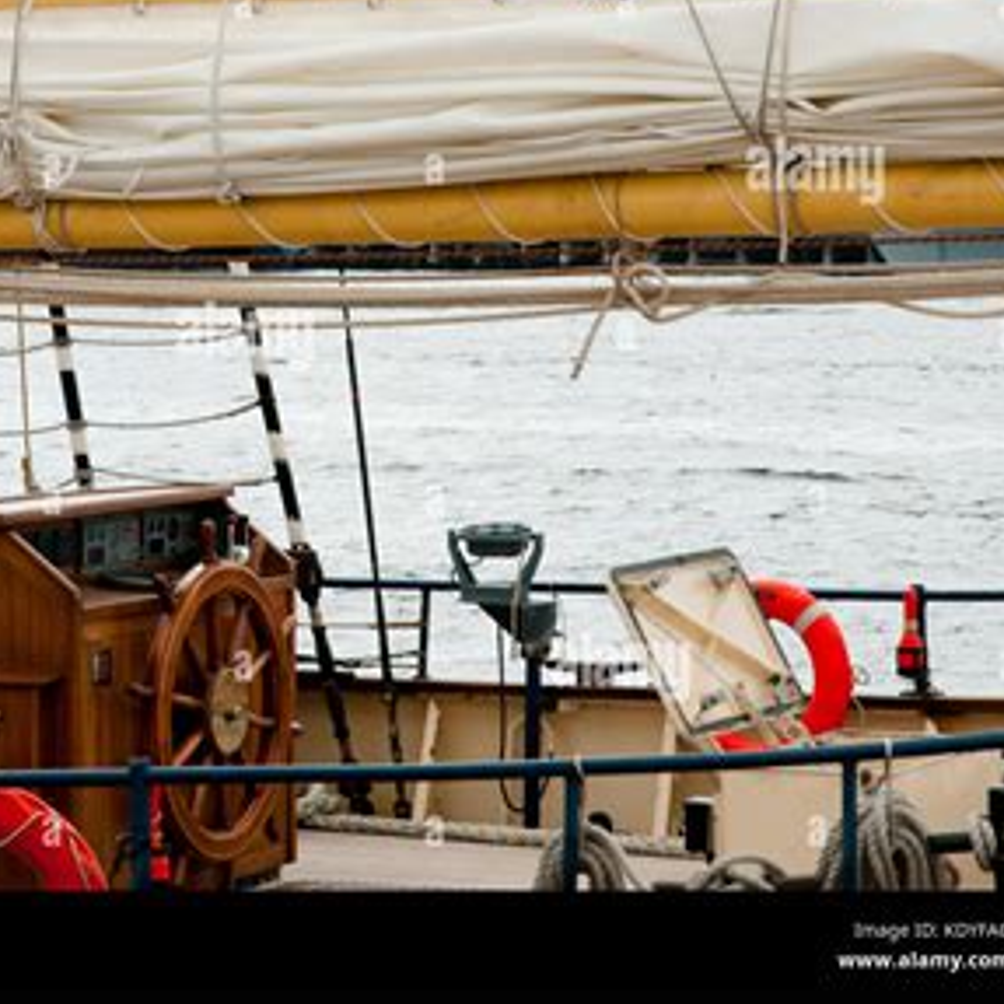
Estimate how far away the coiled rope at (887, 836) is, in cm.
1585.9
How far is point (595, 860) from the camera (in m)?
16.02
